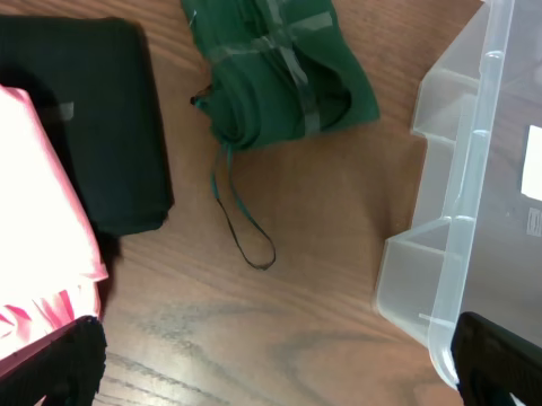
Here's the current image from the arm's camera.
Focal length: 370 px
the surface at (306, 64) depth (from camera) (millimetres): 290
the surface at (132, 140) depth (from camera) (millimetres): 281
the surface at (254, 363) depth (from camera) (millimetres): 301
